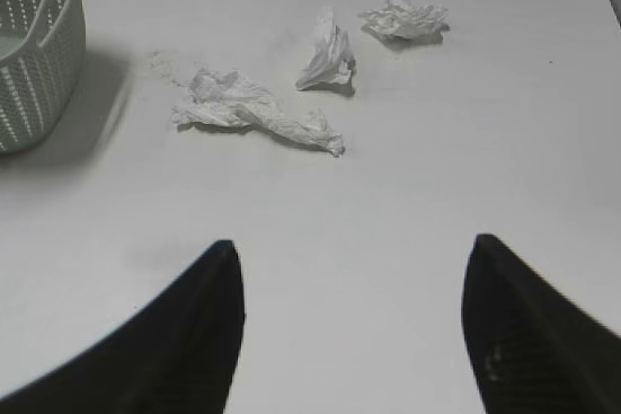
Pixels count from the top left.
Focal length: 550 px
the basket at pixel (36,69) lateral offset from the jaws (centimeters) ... 20 left
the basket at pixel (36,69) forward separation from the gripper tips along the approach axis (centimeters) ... 25
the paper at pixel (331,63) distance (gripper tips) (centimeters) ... 35
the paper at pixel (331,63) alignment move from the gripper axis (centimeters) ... 1 left / 4 down
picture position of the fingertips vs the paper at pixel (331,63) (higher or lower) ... lower
